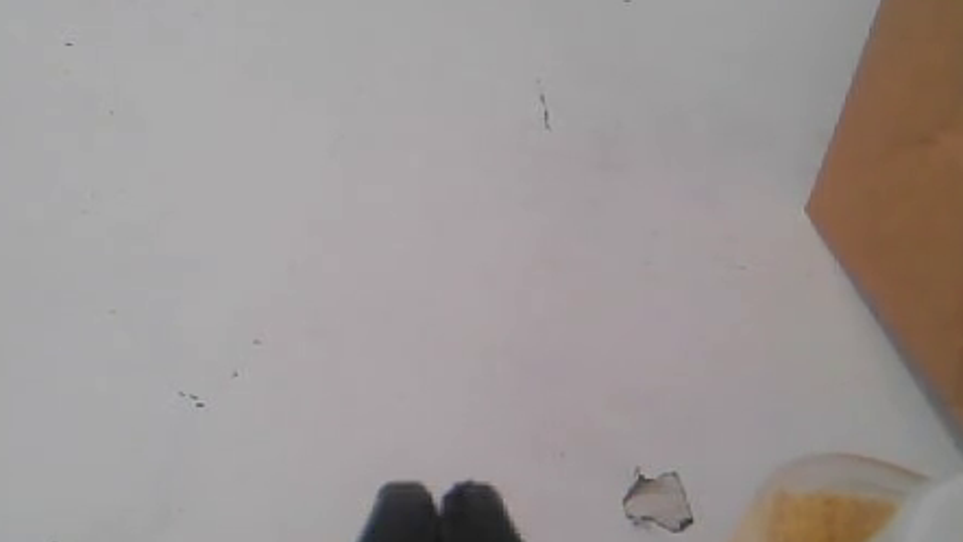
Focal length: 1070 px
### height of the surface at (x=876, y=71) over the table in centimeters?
Approx. 8.0 cm

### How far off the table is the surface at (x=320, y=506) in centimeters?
Approx. 0.0 cm

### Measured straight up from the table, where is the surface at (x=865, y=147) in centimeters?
Approx. 5.4 cm

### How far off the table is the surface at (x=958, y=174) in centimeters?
Approx. 7.9 cm

